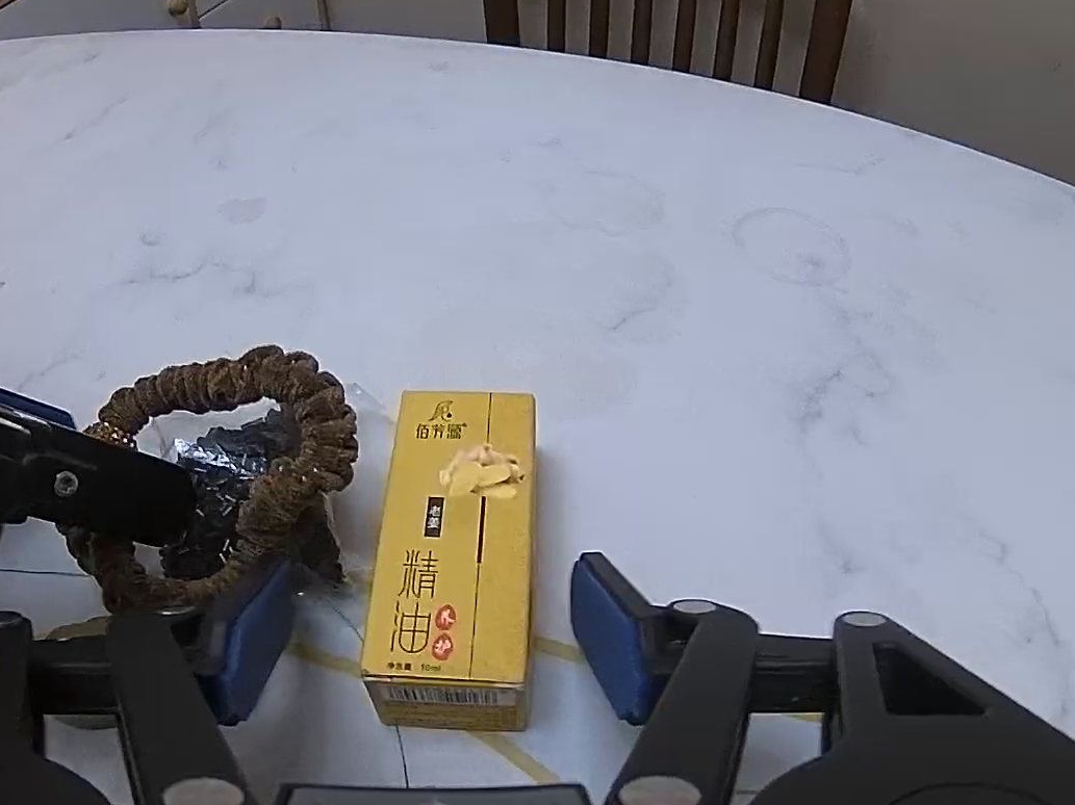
open gripper how much for the yellow box seen at <449, 622>?
(A) 6.6 centimetres (B) 3.0 centimetres
=> (B)
how long is the yellow box seen at <449, 622>
(A) 7.3 centimetres (B) 13.4 centimetres (C) 24.6 centimetres
=> (A)
From this vantage point, how far off is the brown scrunchie seen at <270, 372>?
(A) 9.5 centimetres (B) 36.4 centimetres (C) 23.2 centimetres (D) 14.8 centimetres
=> (D)
